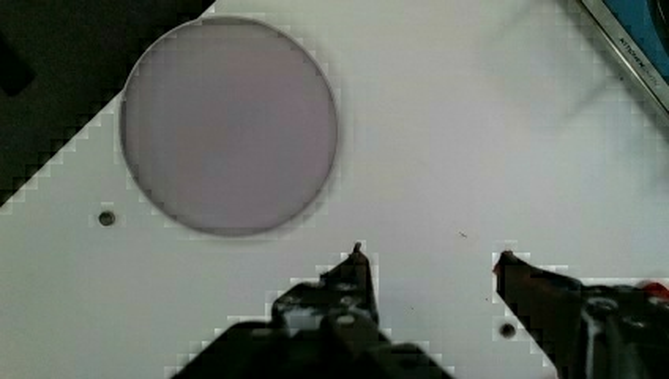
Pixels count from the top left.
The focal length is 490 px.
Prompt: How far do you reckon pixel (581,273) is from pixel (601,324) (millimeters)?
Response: 518 mm.

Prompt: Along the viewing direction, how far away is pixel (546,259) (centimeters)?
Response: 57.7 cm.

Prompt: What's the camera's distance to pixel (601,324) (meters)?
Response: 0.116 m.

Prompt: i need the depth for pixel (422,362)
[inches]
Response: 3.4 in.

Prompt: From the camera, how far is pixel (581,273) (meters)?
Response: 0.579 m.

